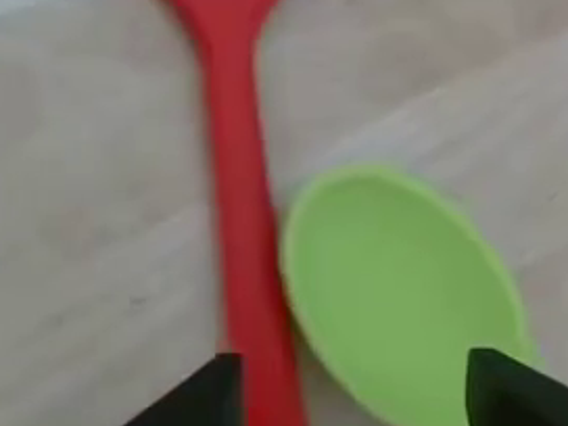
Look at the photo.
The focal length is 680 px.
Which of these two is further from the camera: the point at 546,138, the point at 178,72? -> The point at 546,138
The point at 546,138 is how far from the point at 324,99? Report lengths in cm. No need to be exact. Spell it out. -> Six centimetres
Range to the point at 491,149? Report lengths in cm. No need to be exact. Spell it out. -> Sixteen centimetres
